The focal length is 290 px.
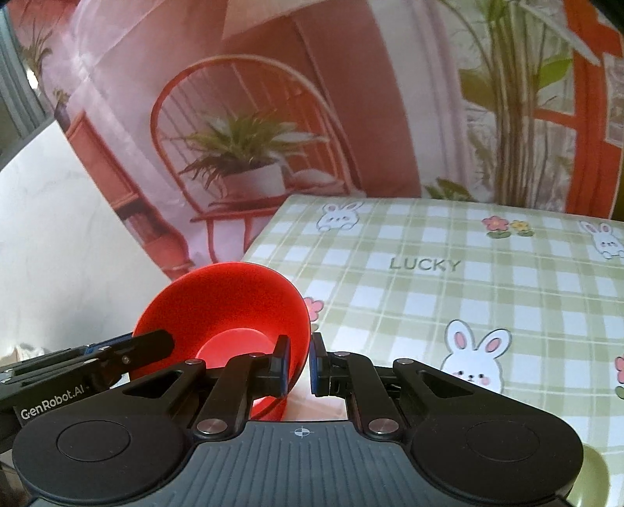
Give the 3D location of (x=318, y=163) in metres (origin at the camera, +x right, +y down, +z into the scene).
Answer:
(0.039, -0.212, 0.538)

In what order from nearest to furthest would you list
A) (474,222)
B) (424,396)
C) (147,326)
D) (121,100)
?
1. (424,396)
2. (147,326)
3. (474,222)
4. (121,100)

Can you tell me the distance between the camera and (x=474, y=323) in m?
0.28

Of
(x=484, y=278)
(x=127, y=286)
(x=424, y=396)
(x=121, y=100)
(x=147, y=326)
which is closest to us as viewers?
(x=424, y=396)

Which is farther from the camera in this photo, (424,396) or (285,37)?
(285,37)

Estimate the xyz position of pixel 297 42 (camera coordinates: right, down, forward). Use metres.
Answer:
(-0.001, -0.342, 0.334)

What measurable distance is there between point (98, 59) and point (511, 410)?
2.587 ft

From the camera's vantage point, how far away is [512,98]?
0.28 metres

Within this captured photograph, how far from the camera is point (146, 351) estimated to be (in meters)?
0.17

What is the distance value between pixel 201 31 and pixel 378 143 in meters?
0.37

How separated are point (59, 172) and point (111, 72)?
1.770ft

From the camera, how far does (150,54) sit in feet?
1.26

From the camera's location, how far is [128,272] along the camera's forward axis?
39.96 inches

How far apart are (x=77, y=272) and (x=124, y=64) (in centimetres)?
80.5

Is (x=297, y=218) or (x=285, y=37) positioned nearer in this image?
(x=285, y=37)

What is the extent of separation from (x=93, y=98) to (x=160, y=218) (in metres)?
0.41

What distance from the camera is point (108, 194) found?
2.444ft

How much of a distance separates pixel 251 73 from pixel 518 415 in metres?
0.52

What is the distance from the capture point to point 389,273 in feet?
1.23

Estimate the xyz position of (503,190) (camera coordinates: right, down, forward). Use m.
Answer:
(0.366, -0.147, 0.410)

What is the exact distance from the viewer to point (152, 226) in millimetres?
811

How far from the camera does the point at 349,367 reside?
88 millimetres

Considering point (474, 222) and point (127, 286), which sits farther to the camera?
point (127, 286)
